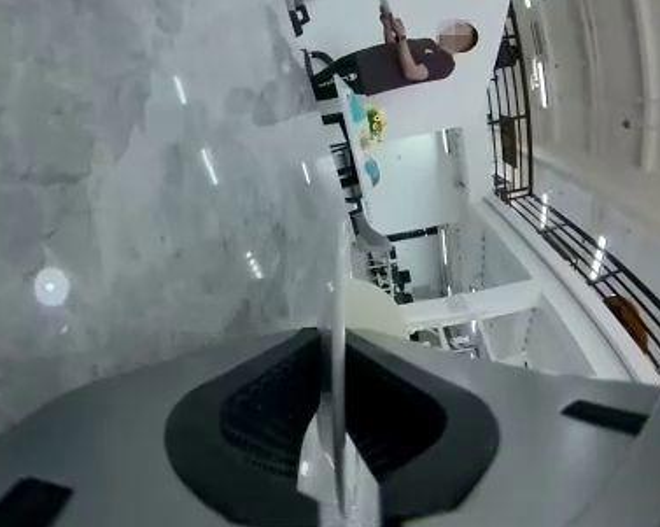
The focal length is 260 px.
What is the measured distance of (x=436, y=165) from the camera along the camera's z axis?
17.015ft

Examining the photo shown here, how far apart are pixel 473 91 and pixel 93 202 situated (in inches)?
133.30

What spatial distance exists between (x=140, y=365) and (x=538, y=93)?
861.6 centimetres

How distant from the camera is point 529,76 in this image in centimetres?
483.6

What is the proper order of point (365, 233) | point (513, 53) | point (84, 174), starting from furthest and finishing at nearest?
point (513, 53), point (365, 233), point (84, 174)

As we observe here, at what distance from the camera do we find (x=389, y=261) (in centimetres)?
665.5

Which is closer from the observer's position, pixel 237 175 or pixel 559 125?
pixel 237 175

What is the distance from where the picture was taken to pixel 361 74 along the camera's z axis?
144.8cm

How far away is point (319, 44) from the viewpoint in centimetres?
215.2

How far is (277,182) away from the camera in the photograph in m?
0.22

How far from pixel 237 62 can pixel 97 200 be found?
17.0 centimetres

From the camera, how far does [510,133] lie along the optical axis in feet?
12.90

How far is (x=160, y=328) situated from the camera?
0.10 meters

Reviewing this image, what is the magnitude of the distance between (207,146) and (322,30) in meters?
3.02

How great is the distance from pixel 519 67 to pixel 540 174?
10.674 feet

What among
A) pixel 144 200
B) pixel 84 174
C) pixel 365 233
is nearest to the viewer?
pixel 84 174

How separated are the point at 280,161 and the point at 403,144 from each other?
5561 mm

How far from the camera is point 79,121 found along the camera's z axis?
61 mm

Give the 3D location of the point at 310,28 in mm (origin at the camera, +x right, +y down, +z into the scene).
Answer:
(-190, -2411, 2047)

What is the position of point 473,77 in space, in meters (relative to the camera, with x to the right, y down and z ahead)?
(1.643, -1.964, 2.246)

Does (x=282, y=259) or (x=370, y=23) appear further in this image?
(x=370, y=23)

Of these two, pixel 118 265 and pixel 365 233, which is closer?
pixel 118 265

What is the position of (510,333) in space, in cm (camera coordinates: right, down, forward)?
(282.5, 122.4, 385.0)
